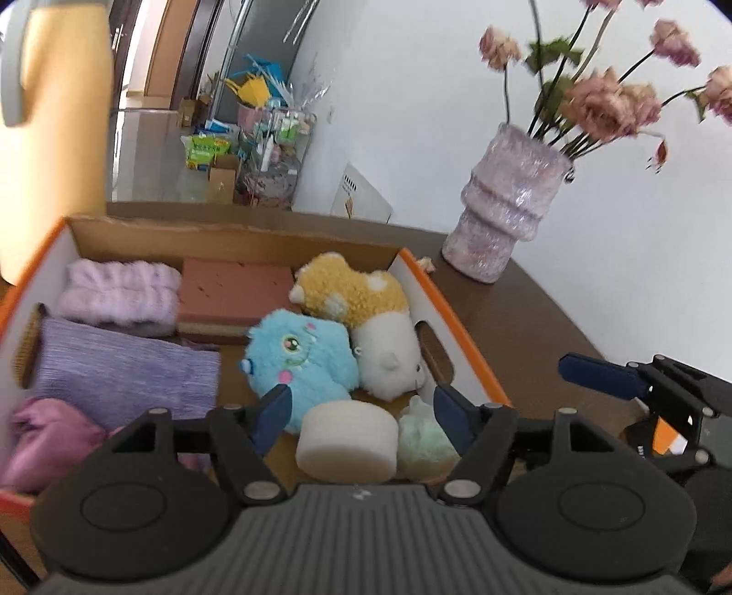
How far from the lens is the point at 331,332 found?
25.2cm

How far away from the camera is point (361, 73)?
4.314 feet

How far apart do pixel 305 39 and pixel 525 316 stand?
2.679m

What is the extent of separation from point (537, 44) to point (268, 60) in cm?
268.4

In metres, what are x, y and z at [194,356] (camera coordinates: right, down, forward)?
(-0.112, 0.034, 0.205)

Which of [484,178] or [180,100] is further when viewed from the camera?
[180,100]

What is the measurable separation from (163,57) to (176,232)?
15.383ft

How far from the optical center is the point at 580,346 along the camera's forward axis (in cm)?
49.4

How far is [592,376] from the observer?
168 millimetres

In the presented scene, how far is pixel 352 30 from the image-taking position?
1391mm

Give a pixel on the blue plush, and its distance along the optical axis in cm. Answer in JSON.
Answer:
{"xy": [302, 357], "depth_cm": 22.4}

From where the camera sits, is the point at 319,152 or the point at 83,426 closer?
the point at 83,426

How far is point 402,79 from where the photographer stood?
106.1 cm

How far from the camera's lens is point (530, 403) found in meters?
0.338

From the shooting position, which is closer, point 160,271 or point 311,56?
point 160,271

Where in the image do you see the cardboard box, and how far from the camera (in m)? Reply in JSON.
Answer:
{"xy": [238, 233], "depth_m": 0.275}

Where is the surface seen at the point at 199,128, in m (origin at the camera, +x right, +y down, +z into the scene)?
(-1.345, -1.441, 2.280)

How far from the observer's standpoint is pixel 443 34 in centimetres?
85.7

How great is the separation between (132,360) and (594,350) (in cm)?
64.7
